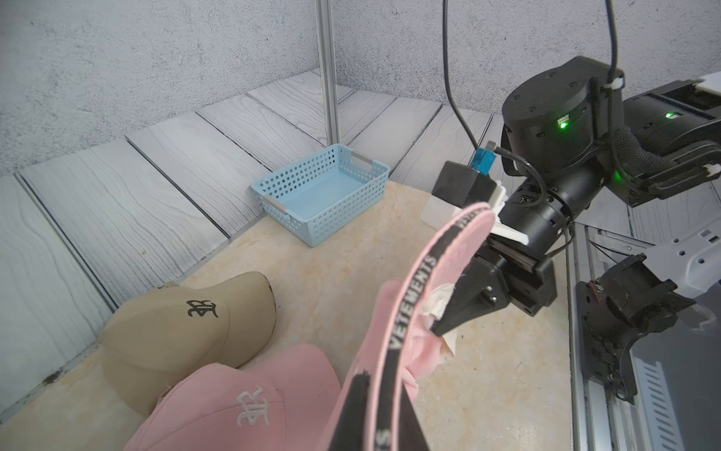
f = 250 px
I'm trying to figure out if point [669, 148] or point [475, 49] is closer to the camera. Which?
point [669, 148]
Find the real distance, not the image one, between point [444, 118] and point [669, 148]. Give it in cm.
51.7
Ranking point [444, 118] and point [527, 343] by distance from the camera, which comes out farther?
point [444, 118]
